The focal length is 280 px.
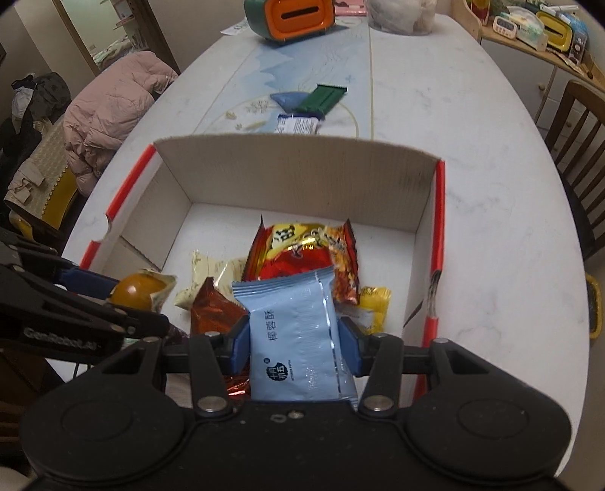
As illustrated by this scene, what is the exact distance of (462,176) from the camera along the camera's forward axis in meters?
0.299

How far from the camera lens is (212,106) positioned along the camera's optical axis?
17.93 inches

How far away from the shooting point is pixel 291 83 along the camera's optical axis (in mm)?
449

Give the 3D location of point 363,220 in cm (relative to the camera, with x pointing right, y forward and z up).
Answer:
(6.8, 28.4, 3.8)

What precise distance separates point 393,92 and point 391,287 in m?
0.345

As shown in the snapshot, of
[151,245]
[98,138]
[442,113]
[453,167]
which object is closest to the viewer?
[151,245]

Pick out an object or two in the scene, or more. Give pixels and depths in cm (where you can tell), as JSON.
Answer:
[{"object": "wooden chair", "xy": [578, 125]}, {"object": "white marble table", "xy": [492, 189], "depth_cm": 28.4}, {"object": "pink jacket", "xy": [109, 109], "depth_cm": 77.3}, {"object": "yellow packet", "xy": [372, 305], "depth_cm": 20.7}, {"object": "light blue snack packet", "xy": [295, 340], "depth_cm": 13.2}, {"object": "green bar", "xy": [321, 99], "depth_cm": 39.1}]

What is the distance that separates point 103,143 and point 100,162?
0.127 meters

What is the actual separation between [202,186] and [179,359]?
25.9 centimetres

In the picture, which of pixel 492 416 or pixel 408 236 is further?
pixel 408 236

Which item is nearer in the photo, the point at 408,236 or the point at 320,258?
the point at 320,258

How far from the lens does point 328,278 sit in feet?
0.475

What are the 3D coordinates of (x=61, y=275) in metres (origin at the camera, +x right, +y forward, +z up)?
(-0.163, 0.144, -0.013)

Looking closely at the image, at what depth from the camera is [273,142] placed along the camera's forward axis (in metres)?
0.226

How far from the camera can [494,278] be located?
23.9 centimetres

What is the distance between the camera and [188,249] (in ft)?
1.029

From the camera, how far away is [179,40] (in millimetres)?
951

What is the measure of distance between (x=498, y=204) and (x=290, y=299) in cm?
29.4
